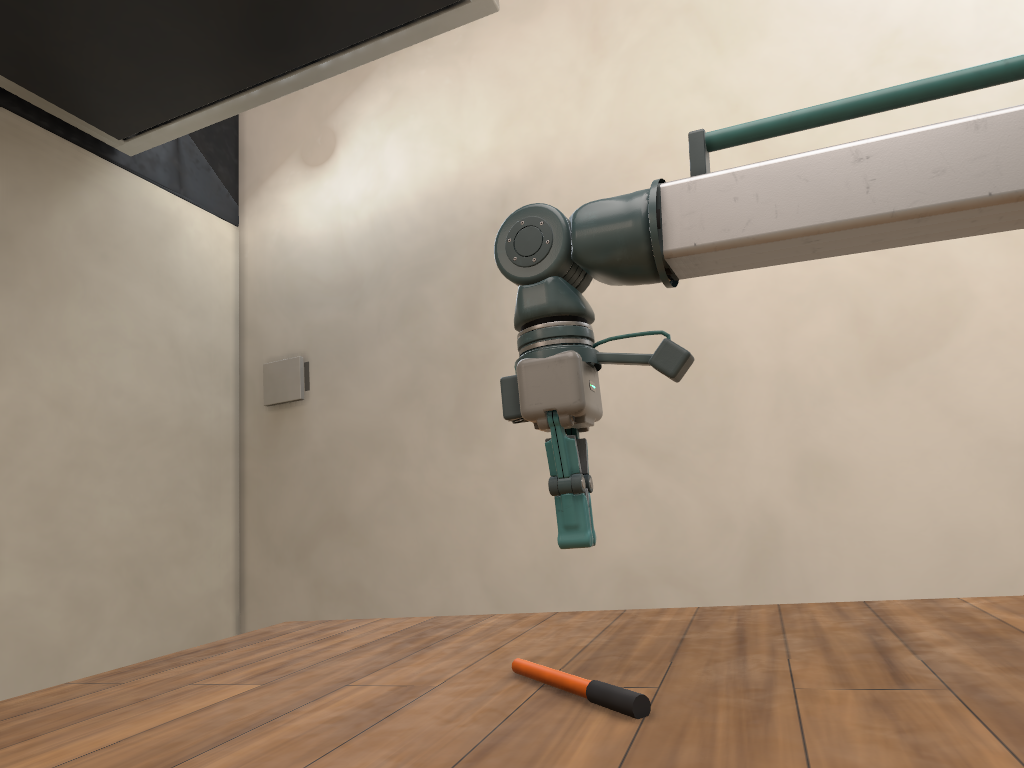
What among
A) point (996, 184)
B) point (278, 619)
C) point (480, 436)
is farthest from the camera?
point (278, 619)

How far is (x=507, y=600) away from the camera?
1949 mm

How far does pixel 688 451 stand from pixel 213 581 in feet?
5.664

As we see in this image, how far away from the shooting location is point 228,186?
2.618m

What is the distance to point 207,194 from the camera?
8.204ft

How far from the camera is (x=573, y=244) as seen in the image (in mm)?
479

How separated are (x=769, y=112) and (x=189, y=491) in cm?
230.3

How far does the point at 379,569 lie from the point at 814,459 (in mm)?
1425

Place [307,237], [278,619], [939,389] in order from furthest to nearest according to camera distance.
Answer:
[307,237]
[278,619]
[939,389]

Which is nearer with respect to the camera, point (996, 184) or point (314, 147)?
point (996, 184)

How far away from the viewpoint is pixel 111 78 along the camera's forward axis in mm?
1748

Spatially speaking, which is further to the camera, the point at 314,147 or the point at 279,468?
the point at 314,147

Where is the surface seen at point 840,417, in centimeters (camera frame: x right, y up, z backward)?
(89.8, -9.2, -169.1)

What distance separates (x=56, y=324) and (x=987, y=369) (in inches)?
102.50

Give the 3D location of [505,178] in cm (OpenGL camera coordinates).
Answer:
(-2.3, 73.0, -219.7)

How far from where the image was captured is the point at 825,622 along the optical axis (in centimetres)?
60.6

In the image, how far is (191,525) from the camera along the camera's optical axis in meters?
2.182

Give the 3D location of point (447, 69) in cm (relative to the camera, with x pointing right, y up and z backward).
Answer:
(-24.7, 120.4, -236.7)

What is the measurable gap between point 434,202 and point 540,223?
1.905 m

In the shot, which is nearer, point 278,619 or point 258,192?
point 278,619

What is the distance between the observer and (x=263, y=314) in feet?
8.229

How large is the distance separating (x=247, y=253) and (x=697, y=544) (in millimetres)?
2094

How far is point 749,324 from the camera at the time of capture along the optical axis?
5.958 feet
